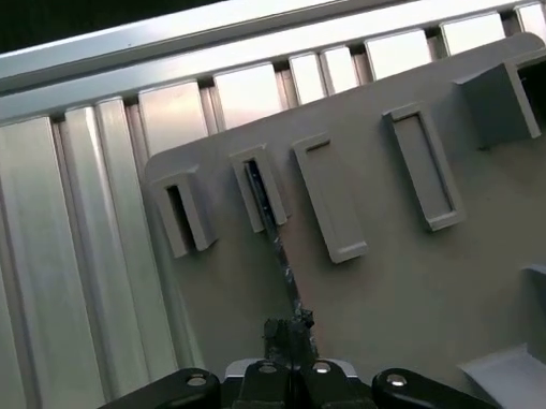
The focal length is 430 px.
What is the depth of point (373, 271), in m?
0.202
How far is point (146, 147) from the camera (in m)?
0.217
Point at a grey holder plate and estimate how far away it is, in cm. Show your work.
Pixel: (425, 183)
Edge pixels: (372, 84), (372, 375)
Apparent size = 375 − 84 = 291 px
Real size ≈ 13.9 cm
Distance from the camera = focal length × real size / apparent size = 430 × 13.9 / 291 = 20.5 cm
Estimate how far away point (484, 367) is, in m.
0.194
